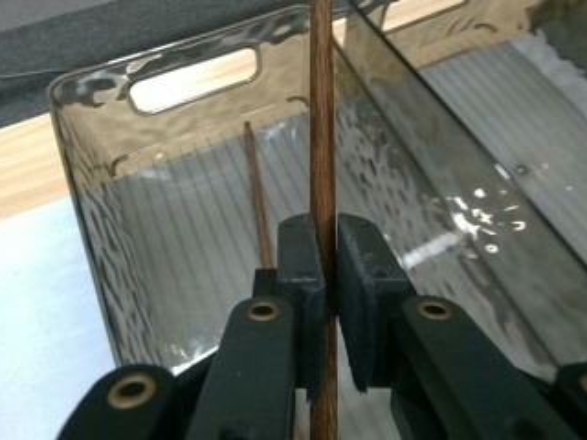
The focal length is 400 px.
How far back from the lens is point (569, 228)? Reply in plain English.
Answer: The camera is 10.0 in from point (569, 228).
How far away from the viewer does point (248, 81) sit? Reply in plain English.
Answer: I'd estimate 10.4 in.
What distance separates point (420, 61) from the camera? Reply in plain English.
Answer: That's 12.2 in.
